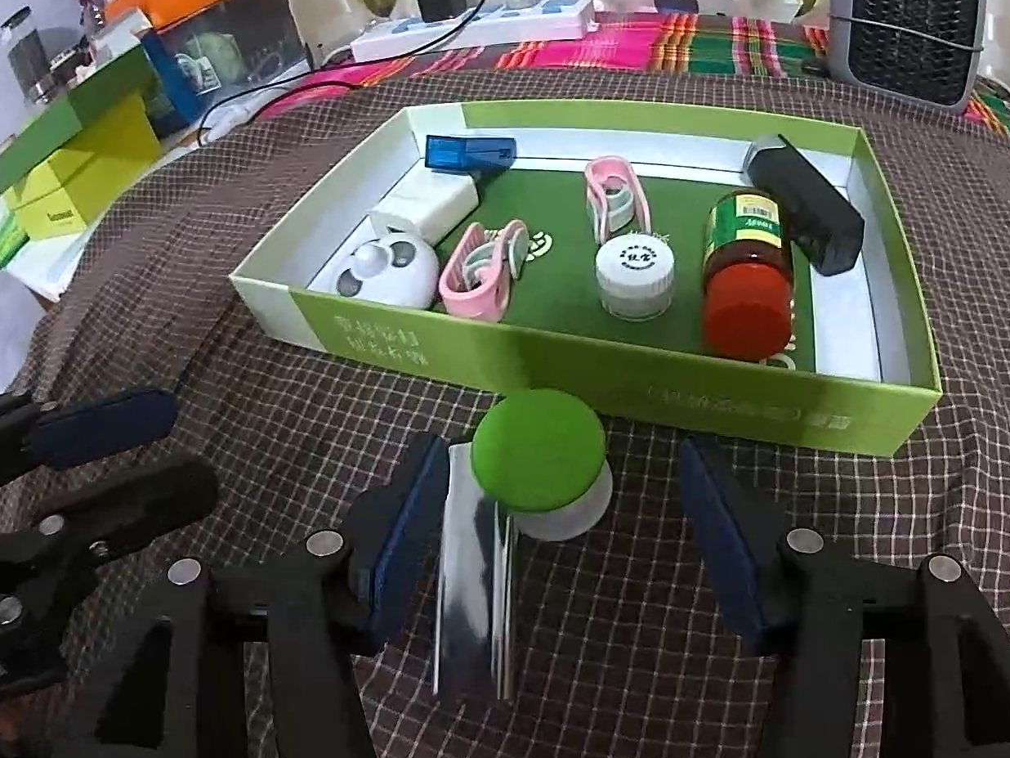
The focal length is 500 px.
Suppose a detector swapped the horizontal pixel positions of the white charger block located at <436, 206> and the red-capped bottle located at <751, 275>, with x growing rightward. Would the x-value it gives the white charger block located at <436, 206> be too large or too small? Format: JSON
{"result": "too large"}
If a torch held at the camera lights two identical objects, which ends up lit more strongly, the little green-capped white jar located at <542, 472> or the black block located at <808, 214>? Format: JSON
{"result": "the little green-capped white jar"}
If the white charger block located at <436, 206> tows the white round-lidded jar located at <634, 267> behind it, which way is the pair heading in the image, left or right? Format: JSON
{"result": "left"}
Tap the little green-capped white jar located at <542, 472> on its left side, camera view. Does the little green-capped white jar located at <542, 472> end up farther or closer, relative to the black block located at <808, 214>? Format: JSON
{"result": "closer"}
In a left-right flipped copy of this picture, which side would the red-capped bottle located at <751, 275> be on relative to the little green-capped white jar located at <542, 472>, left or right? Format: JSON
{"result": "left"}
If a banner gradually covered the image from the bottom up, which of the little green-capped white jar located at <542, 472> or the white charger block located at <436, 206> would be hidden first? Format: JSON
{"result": "the little green-capped white jar"}
